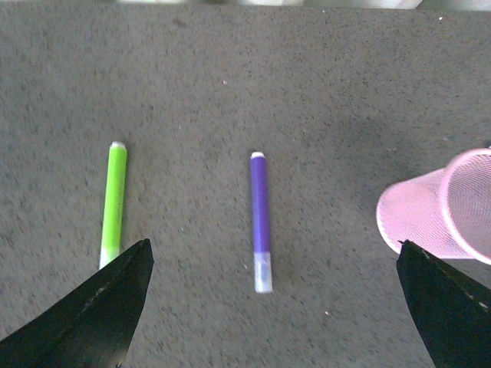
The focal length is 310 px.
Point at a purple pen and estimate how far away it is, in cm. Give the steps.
Position in the image: (261, 206)
Edges: (258, 152), (263, 292)
Size in pixels = √((263 − 258)² + (292 − 152)²) = 140 px
Actual size ≈ 13.3 cm
Depth = focal length × actual size / size in pixels = 310 × 13.3 / 140 = 29.4 cm
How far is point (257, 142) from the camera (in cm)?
31.7
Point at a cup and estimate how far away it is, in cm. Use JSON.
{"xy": [429, 214], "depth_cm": 24.0}
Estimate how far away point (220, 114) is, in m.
0.319
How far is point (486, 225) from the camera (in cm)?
24.4
